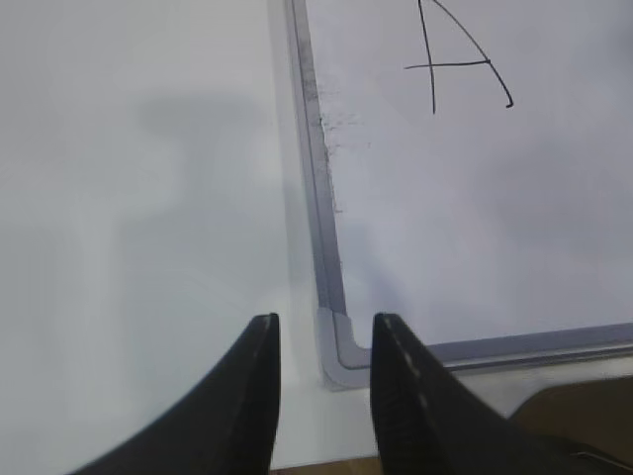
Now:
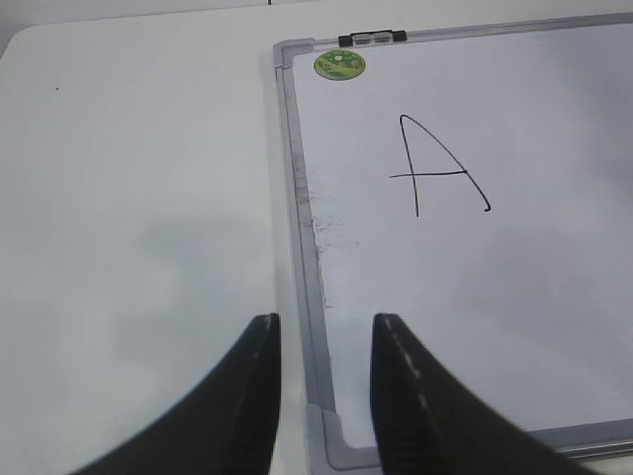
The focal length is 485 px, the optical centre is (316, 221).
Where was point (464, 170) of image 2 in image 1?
[487, 60]
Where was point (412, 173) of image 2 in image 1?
[430, 64]
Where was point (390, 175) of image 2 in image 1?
[405, 66]
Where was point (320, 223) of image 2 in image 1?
[330, 121]
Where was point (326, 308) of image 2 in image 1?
[337, 213]
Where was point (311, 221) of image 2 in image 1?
[319, 119]
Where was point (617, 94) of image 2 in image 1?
out of view
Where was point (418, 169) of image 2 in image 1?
[437, 59]
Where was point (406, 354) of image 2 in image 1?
on the gripper
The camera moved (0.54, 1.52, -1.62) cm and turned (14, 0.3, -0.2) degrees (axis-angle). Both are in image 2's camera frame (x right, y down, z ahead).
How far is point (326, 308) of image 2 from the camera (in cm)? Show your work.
Same point in image 1: (337, 213)
Lens distortion: small
Corrected for the turn = (337, 213) rotated by (-14, -0.3, 0.2) degrees = (335, 334)
Shift in y = 334 − 308 = 26 px
Pixels from centre = 334 − 221 = 113 px
Depth = (focal length × move down − pixels from centre × move ahead) / shift = (485 × 1.52 − 113 × (-1.62)) / 26 = (737.2 − (-183.06)) / 26 = 920.26 / 26 = 35.4 cm
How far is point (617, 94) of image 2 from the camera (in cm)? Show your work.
Same point in image 1: out of view, so can't triangulate
Depth ≈ 50.5 cm
